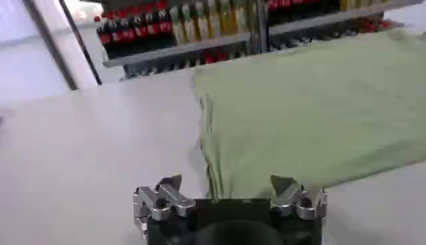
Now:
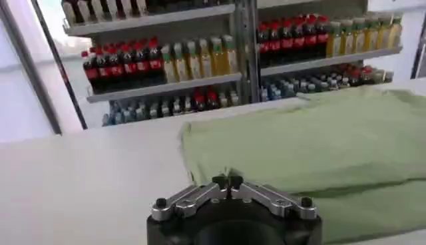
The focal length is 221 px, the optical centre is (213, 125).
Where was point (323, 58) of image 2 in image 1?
[337, 12]
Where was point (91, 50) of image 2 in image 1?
[103, 15]
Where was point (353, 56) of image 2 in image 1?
[372, 8]
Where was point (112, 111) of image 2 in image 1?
[126, 76]
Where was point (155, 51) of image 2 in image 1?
[164, 13]
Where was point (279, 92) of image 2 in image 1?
hidden
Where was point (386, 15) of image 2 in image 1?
out of view
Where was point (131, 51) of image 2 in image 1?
[141, 14]
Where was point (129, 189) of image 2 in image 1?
[143, 123]
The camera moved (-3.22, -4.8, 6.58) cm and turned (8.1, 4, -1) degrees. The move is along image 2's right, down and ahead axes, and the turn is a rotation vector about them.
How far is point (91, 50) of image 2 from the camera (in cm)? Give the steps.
Same point in image 1: (103, 15)
Lens distortion: small
Without the rotation = (103, 15) rotated by (-8.1, -4, 1) degrees = (92, 47)
Shift in y = 47 - 50 = -3 px, too small to triangulate
Estimated depth ~ 125.2 cm
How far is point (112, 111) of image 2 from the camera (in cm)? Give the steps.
Same point in image 1: (126, 76)
Lens distortion: small
Without the rotation = (126, 76) rotated by (-8.1, -4, 1) degrees = (110, 105)
Shift in y = 105 - 111 = -6 px, too small to triangulate
Estimated depth ~ 142.0 cm
